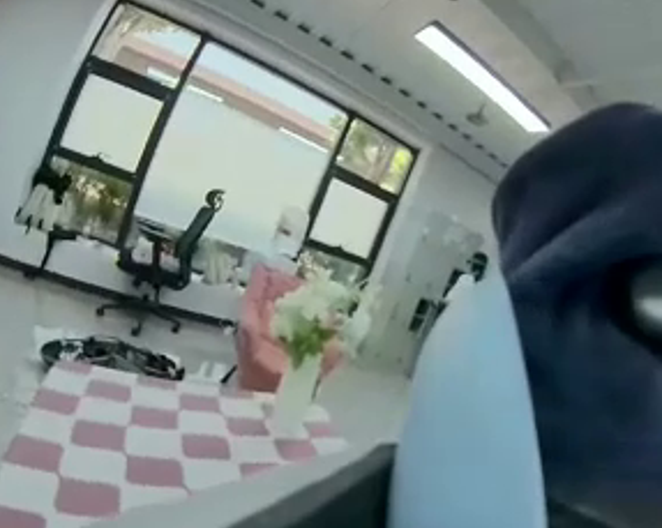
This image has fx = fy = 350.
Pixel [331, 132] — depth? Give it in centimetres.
Around 372.7 cm
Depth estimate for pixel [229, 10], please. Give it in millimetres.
Around 2815 mm
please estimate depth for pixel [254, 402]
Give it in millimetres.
Around 779 mm
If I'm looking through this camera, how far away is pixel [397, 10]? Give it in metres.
Around 2.292 m
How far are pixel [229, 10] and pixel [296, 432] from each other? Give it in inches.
Around 137.9 in
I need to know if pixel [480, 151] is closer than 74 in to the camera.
No
